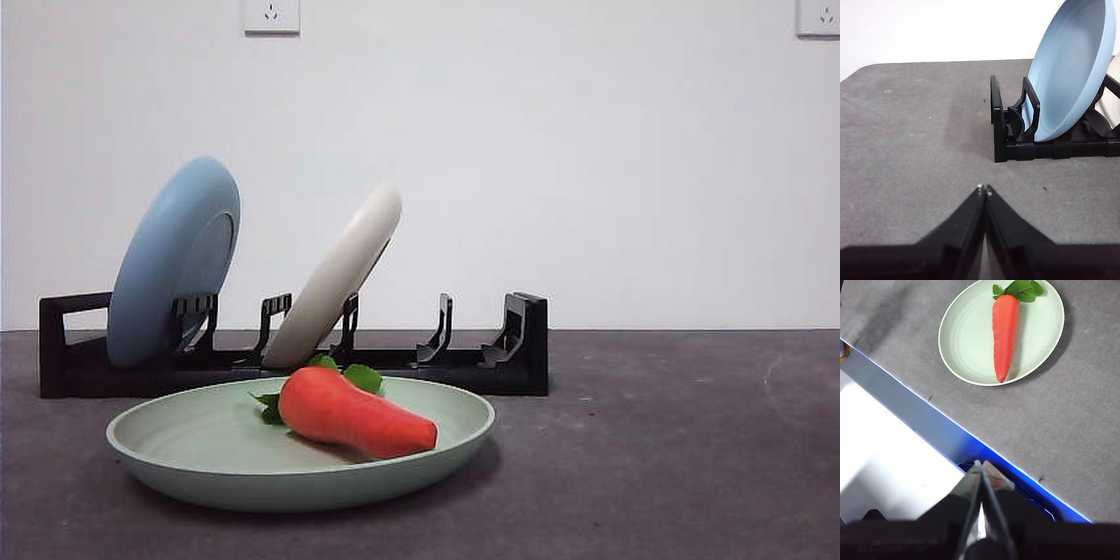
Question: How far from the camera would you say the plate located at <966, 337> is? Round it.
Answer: around 44 centimeters

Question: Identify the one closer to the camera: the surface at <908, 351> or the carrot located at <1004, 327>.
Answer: the carrot located at <1004, 327>

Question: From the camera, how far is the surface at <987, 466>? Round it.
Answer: around 13 centimeters

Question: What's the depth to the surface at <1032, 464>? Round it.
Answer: around 35 centimeters

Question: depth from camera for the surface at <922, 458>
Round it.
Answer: around 41 centimeters

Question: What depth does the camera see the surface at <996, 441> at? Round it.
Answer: around 38 centimeters

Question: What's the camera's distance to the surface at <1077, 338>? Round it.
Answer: around 38 centimeters

